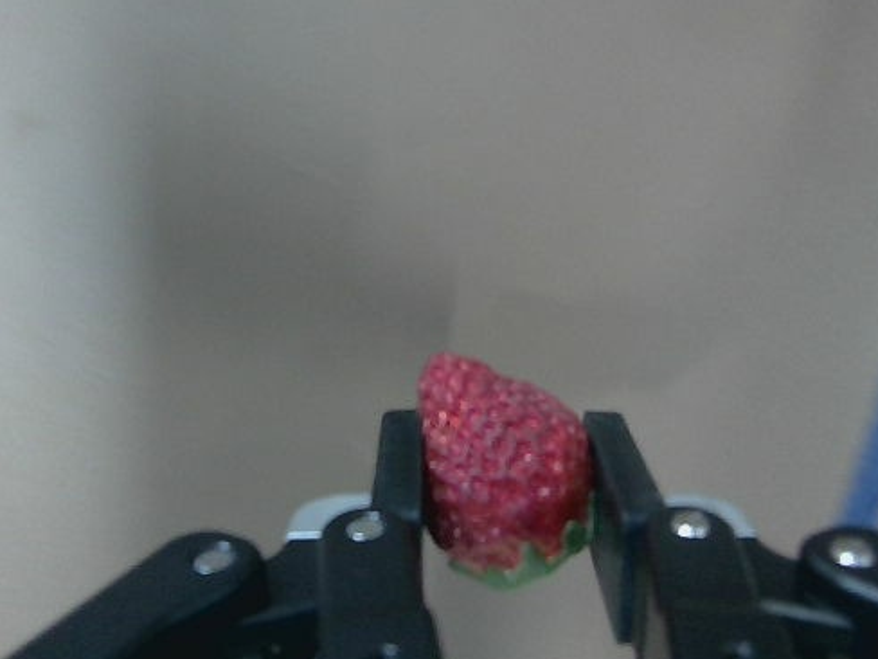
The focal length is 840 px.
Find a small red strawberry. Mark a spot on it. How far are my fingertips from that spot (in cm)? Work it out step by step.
Where the fingertips would meet: at (505, 469), depth ≈ 15.9 cm
Small red strawberry: at (502, 458), depth ≈ 13.6 cm
Ahead = object depth - fingertip depth = 13.6 - 15.9 = -2.3 cm
Right of the fingertips ≈ -0.2 cm
Down from the fingertips ≈ -0.7 cm
Distance = √(ahead² + right² + down²) = √((-2.3)² + (-0.2)² + (-0.7)²) = 2.4 cm
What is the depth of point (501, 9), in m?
0.158
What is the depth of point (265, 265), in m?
0.176
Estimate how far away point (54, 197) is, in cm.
17.3
